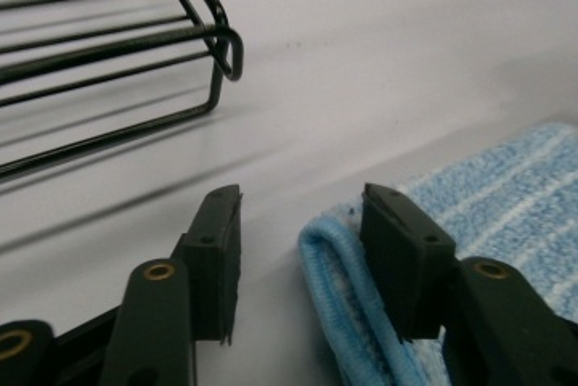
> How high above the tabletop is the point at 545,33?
0 millimeters
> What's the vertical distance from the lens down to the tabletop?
119 millimeters
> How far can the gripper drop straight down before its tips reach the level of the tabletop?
19 millimeters
